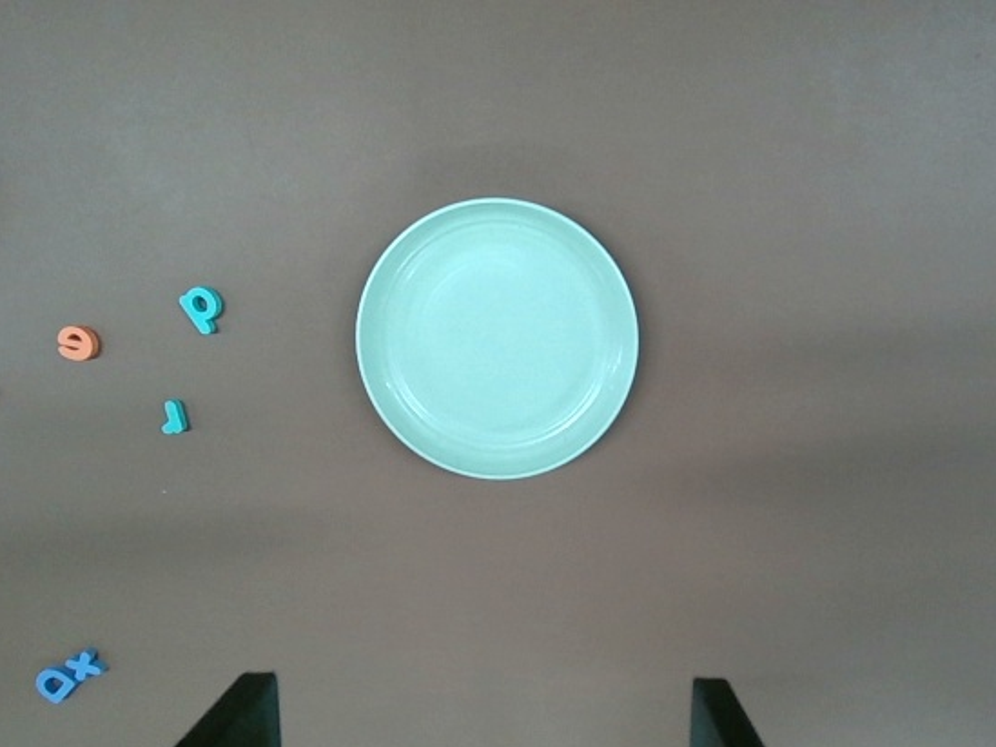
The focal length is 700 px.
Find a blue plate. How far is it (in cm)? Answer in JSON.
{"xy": [499, 327], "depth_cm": 51.0}
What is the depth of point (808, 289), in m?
0.502
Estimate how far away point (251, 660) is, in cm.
60.3
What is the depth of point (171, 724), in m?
0.626
